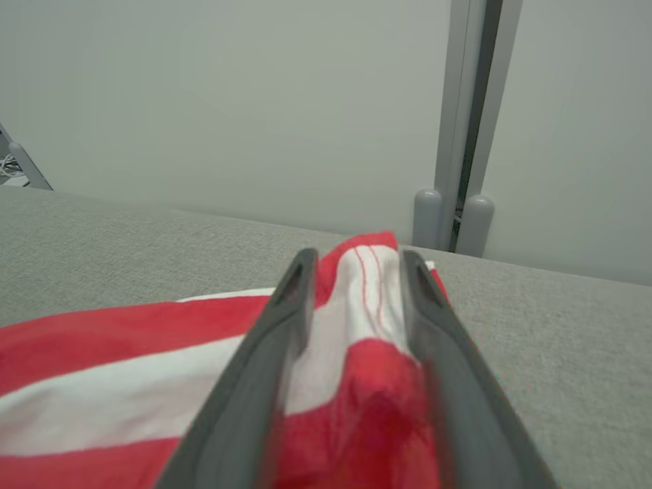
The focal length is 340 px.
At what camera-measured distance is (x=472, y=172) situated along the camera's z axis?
0.41 metres

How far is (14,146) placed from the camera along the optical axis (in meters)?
0.81

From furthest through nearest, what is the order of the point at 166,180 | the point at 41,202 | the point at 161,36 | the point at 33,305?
the point at 166,180
the point at 161,36
the point at 41,202
the point at 33,305

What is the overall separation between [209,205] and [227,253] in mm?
446

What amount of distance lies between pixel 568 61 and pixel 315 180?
1.138ft

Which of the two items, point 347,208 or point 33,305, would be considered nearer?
point 33,305

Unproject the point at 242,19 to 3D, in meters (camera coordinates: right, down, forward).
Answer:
(-0.101, -0.273, 0.405)

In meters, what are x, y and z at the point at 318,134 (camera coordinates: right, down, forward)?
(-0.010, -0.154, 0.465)

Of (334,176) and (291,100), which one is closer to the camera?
(291,100)

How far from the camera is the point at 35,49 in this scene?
579 mm

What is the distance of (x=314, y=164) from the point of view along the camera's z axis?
1.637 feet

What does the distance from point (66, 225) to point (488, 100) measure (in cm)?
42.7

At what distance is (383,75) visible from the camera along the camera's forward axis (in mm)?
378

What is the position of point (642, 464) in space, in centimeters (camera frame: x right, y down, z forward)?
(12.3, 8.7, 11.2)

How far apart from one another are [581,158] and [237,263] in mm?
383

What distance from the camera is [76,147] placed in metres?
0.71

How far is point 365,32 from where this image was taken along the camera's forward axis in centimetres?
35.9

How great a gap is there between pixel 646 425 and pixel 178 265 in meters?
0.27

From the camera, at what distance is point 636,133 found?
305 millimetres

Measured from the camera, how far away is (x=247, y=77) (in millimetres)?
453

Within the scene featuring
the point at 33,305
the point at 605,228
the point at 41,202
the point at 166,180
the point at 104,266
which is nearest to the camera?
the point at 33,305

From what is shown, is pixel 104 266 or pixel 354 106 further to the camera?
pixel 354 106

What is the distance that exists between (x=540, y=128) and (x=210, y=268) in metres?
0.37
